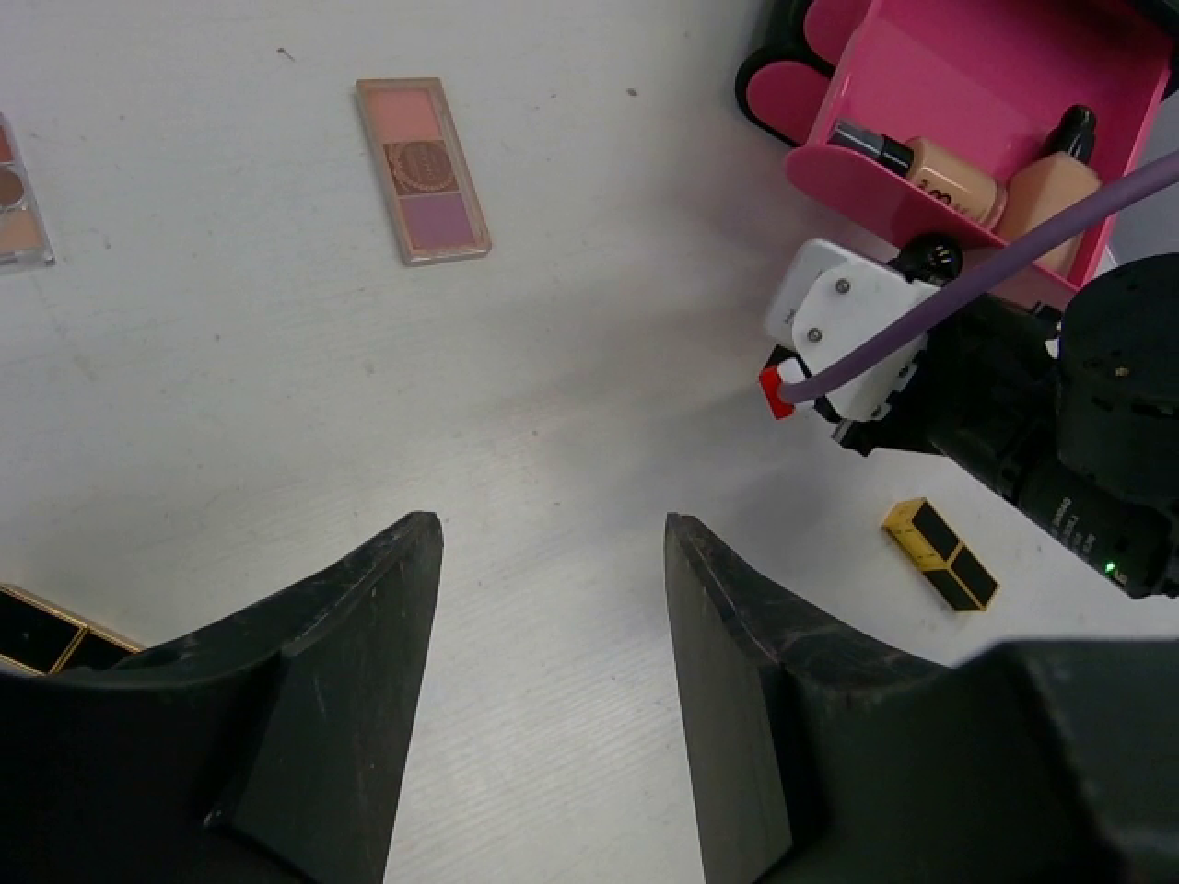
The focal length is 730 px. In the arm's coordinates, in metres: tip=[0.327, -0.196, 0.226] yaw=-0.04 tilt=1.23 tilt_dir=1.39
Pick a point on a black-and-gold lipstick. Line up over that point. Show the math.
Black-and-gold lipstick: at (942, 553)
Where the gripper would land: (400, 615)
Error right in the picture ≈ 0.310 m
Error up in the picture ≈ 0.043 m
Picture right, in the arm's axes = (cos(yaw), sin(yaw)) = (cos(-0.04), sin(-0.04)) = (0.999, -0.040)
Picture up, in the arm's axes = (-sin(yaw), cos(yaw)) = (0.040, 0.999)
Move = error right · picture right + error up · picture up = 0.310 · (0.999, -0.040) + 0.043 · (0.040, 0.999) = (0.311, 0.031) m
Target = tip + move = (0.327, -0.196) + (0.311, 0.031) = (0.638, -0.165) m
Length of the move = √(0.311² + 0.031²) = 0.313 m
Lined up before moving (within 0.02 m)? 0.313 ≥ 0.02, so no
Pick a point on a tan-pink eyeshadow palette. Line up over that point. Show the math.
Tan-pink eyeshadow palette: at (422, 170)
Where the gripper would land: (400, 615)
Error right in the picture ≈ -0.009 m (as if seen from straight overhead; perspective puts the point's pixel right of the landing spot)
Error up in the picture ≈ 0.230 m
Picture right, in the arm's axes = (cos(yaw), sin(yaw)) = (cos(-0.04), sin(-0.04)) = (0.999, -0.040)
Picture up, in the arm's axes = (-sin(yaw), cos(yaw)) = (0.040, 0.999)
Move = error right · picture right + error up · picture up = -0.009 · (0.999, -0.040) + 0.230 · (0.040, 0.999) = (0.000, 0.230) m
Target = tip + move = (0.327, -0.196) + (0.000, 0.230) = (0.327, 0.034) m
Length of the move = √(0.000² + 0.230²) = 0.230 m
Lined up before moving (within 0.02 m)? 0.230 ≥ 0.02, so no
